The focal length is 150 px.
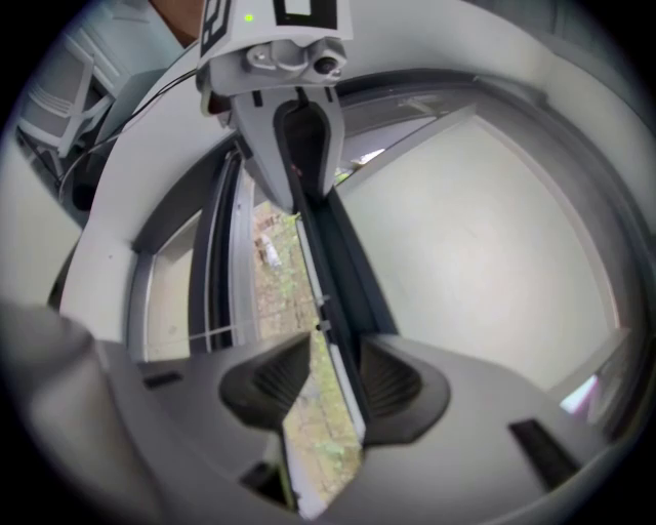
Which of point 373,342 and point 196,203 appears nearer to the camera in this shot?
point 373,342

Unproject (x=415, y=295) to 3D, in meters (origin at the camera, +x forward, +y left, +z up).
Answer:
(0.333, -0.199, -0.091)

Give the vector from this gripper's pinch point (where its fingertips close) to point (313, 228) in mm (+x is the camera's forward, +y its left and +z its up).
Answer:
(31, 10, 80)

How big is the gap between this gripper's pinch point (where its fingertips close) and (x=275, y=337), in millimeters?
34

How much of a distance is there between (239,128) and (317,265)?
113 millimetres

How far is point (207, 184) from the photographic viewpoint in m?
0.37

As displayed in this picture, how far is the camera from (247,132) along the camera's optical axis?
7.6cm

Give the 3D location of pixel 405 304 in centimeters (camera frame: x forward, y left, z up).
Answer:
(34.2, -17.8, -11.2)

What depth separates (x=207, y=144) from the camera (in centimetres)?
29.8

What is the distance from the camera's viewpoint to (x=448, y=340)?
26.8 centimetres

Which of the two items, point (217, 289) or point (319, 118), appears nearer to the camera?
point (319, 118)

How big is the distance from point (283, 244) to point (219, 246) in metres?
1.89

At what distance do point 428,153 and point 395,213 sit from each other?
0.773 feet

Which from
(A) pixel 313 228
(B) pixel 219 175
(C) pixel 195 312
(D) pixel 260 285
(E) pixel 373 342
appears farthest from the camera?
(D) pixel 260 285

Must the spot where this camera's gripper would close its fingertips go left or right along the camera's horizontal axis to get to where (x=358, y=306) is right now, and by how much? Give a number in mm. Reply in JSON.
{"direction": "right", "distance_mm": 25}

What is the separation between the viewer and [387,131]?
0.39m

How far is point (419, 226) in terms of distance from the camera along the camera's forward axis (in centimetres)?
36.2

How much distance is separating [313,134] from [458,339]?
0.44 meters

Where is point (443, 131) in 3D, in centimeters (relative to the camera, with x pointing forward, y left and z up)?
(35.2, -36.6, 41.2)

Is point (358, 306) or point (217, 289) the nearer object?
point (358, 306)

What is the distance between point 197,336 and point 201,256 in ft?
0.38

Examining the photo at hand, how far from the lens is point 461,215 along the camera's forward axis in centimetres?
30.5

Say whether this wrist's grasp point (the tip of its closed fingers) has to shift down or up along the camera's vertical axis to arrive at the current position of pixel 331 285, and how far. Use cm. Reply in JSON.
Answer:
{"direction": "up", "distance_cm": 3.2}

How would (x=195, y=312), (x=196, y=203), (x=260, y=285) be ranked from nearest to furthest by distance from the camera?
(x=195, y=312) < (x=196, y=203) < (x=260, y=285)

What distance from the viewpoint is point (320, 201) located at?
0.490 ft

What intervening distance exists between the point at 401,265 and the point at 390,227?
0.366 feet

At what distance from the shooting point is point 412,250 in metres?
0.36
